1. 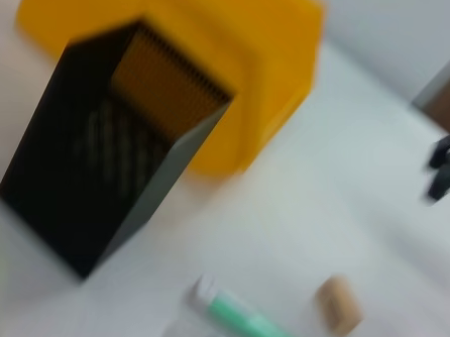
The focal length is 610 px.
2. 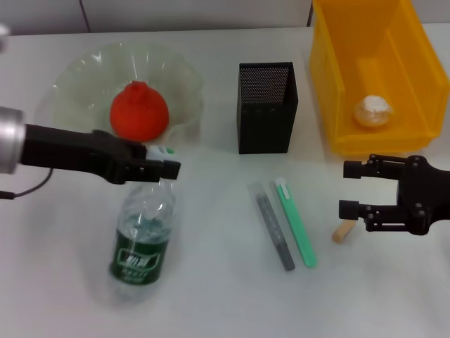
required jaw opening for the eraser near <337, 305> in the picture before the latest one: 3 centimeters
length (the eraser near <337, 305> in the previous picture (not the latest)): 4 centimeters
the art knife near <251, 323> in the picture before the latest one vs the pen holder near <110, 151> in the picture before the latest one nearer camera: the pen holder
